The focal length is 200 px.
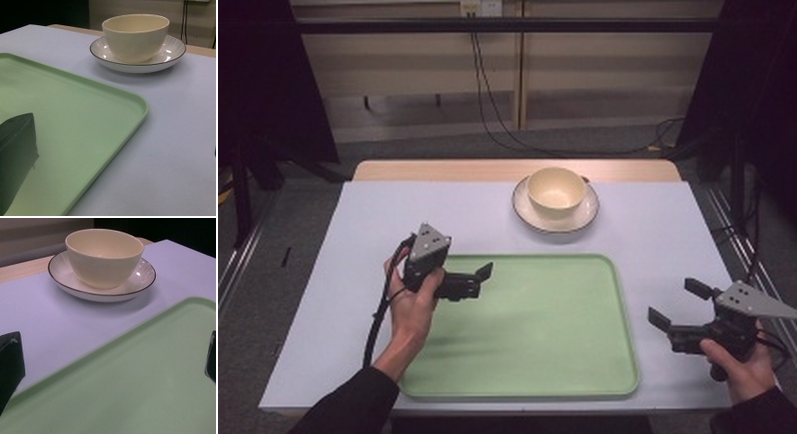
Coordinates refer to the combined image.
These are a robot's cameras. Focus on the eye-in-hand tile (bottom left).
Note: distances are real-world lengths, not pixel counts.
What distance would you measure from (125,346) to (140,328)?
36 millimetres

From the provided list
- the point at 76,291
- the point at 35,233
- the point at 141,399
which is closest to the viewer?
the point at 141,399

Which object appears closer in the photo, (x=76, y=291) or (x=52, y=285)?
(x=76, y=291)

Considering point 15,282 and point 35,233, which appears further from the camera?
point 35,233

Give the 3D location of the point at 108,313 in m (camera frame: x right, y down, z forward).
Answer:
(0.000, -0.018, 0.289)

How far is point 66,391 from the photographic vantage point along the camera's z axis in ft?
0.614

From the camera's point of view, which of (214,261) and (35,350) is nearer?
(35,350)

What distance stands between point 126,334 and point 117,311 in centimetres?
6.3

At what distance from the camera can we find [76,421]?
168 millimetres

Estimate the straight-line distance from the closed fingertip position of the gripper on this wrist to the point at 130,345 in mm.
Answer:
131

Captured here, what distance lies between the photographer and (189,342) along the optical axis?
258mm

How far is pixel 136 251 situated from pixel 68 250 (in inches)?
4.33

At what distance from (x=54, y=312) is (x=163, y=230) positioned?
0.816 meters

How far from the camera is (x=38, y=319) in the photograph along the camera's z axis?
0.265 metres

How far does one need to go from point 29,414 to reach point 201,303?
0.295 meters

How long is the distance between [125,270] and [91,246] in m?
0.105

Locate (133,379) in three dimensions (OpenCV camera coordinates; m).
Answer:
(0.026, 0.056, 0.207)

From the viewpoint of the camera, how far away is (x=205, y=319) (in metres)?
0.300

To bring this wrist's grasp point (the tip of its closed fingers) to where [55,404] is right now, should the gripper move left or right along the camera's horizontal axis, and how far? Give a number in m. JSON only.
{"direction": "left", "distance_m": 0.050}

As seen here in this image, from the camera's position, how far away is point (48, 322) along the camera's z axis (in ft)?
0.863

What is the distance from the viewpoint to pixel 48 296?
1.006 ft

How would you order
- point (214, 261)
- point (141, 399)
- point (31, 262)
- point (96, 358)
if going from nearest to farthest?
point (141, 399)
point (96, 358)
point (31, 262)
point (214, 261)

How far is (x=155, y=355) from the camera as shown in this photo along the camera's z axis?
0.235m

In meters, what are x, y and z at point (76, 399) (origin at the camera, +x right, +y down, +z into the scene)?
(-0.030, 0.069, 0.183)

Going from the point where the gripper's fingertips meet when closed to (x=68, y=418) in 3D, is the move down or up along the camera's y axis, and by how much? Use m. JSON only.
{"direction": "down", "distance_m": 0.074}

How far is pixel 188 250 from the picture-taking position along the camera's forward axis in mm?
505

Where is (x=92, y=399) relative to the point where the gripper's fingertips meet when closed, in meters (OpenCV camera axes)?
(-0.017, 0.062, 0.071)
